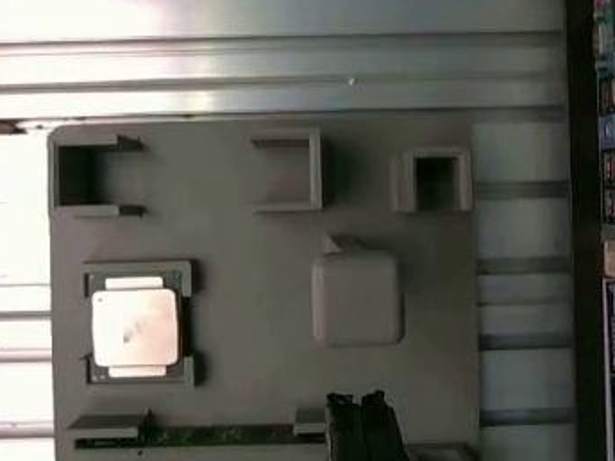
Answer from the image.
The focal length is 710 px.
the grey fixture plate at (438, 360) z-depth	36.5 cm
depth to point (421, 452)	36.3 cm
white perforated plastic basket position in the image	white perforated plastic basket not visible
